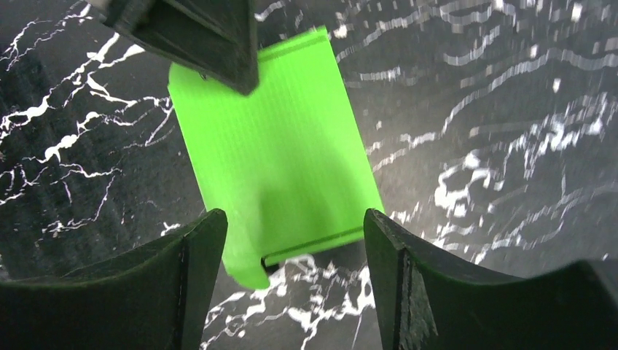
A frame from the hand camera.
In which direction and by how much should the end effector translate sideways to align with the green card? [cm]
Answer:
Left by 0.8 cm
Depth of the green card from the viewer? [cm]
Answer:
19.3 cm
